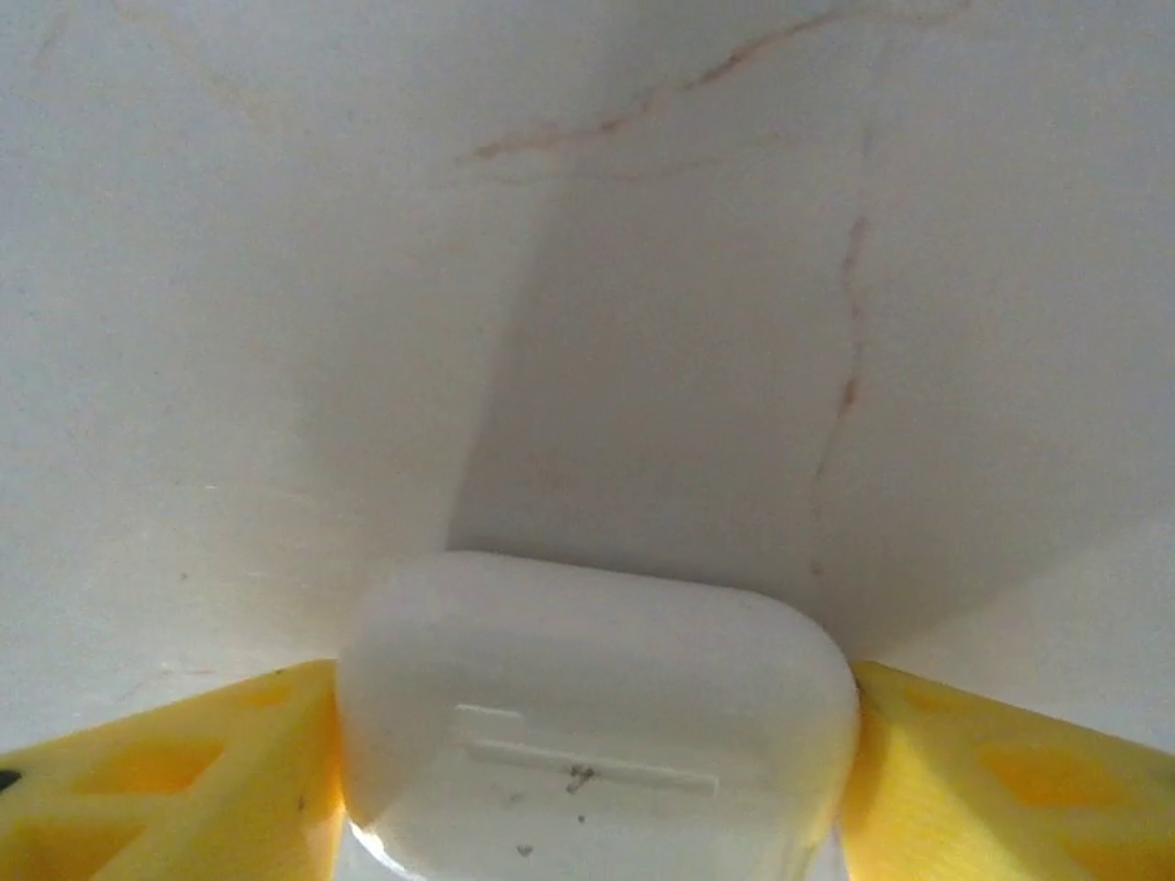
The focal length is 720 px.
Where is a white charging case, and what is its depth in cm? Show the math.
Pixel: (553, 720)
Edge pixels: (340, 716), (856, 716)
Size in pixels = 856 - 340 = 516 px
True size: about 5.6 cm
Depth = focal length * true size / size in pixels = 720 * 5.6 / 516 = 7.8 cm
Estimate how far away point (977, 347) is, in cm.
7.1
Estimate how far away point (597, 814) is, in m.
0.077
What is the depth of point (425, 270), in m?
0.072
